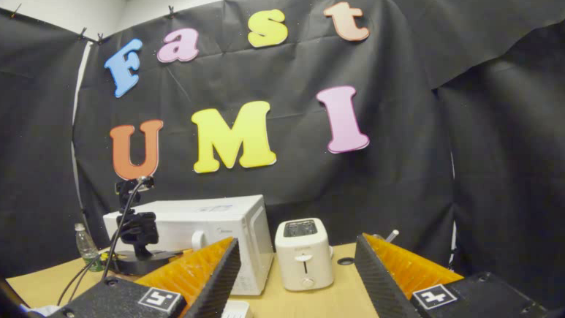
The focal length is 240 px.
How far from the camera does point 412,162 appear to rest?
84.8cm

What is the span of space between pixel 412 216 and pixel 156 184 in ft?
3.706

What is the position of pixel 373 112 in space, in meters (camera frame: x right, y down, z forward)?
(0.374, -0.211, 0.890)

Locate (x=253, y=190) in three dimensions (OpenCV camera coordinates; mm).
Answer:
(-116, 146, 939)

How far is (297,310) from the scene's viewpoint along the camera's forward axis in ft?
1.379

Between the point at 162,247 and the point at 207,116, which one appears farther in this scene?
the point at 207,116

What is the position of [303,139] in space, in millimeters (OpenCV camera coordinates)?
(85, -86, 928)

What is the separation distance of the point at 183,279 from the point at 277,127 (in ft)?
2.901

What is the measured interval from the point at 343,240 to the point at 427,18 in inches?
44.97

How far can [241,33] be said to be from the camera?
0.978m

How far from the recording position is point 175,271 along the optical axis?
9.9 centimetres

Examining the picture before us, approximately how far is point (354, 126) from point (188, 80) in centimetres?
79.0

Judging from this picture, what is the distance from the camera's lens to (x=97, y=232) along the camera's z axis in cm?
84.4

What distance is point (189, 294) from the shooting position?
3.26 inches

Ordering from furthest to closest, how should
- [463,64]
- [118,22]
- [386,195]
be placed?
1. [118,22]
2. [386,195]
3. [463,64]

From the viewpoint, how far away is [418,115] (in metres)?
0.842

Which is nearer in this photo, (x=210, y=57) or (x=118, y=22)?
(x=210, y=57)

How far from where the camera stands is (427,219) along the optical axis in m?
0.820

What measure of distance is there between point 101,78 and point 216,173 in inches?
35.53

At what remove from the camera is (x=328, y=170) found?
90.3 cm

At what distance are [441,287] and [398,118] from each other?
0.935 metres

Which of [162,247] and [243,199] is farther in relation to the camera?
[243,199]

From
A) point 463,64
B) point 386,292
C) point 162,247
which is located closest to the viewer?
point 386,292
